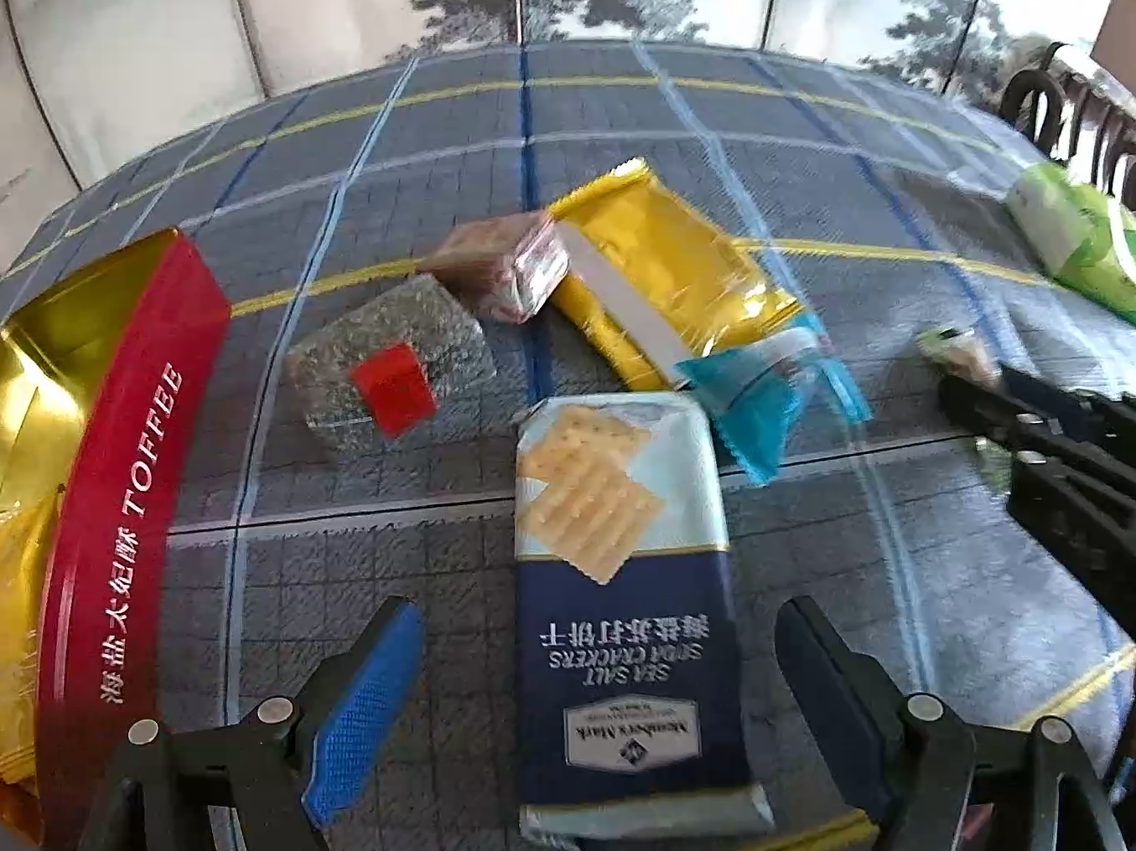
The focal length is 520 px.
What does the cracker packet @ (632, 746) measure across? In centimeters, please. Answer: I'd say 5.0 centimeters.
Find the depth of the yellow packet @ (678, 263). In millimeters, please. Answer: It's 169 millimeters away.
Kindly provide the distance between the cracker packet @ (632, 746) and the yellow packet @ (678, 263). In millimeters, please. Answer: roughly 149 millimeters
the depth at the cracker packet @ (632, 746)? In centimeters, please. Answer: Close to 9.9 centimeters.
